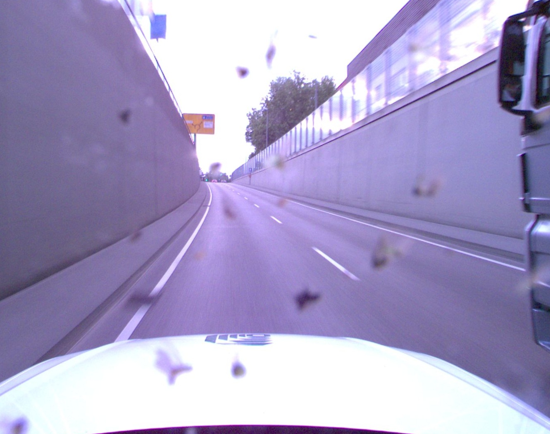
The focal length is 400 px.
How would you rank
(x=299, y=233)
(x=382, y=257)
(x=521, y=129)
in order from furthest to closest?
(x=299, y=233), (x=382, y=257), (x=521, y=129)

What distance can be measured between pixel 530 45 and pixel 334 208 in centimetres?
1975

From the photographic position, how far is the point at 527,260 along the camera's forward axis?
3388 mm

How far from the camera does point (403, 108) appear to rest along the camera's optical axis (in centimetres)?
1670

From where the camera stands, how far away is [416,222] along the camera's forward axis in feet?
50.2

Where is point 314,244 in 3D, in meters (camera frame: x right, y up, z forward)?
(0.96, -0.66, 10.77)

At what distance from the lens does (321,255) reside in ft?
29.3

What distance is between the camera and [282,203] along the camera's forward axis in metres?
29.8

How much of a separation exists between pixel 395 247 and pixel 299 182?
26399 mm

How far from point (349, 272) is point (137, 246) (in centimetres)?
446

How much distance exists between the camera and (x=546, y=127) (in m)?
3.04

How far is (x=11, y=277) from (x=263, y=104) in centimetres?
7204

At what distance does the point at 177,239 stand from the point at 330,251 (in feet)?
14.0

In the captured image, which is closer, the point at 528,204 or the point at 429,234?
the point at 528,204

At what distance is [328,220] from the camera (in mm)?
17348

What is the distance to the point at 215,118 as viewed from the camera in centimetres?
4298

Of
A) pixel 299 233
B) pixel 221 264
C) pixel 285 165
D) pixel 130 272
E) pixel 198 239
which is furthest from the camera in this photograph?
pixel 285 165

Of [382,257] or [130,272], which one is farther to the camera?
[382,257]

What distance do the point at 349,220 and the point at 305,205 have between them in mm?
9994

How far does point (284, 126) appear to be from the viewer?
70.1 meters

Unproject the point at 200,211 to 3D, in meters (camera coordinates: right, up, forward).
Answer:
(-4.09, 0.30, 21.28)

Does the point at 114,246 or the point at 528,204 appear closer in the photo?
the point at 528,204

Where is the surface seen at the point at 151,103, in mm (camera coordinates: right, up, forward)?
(-4247, 3819, 12993)
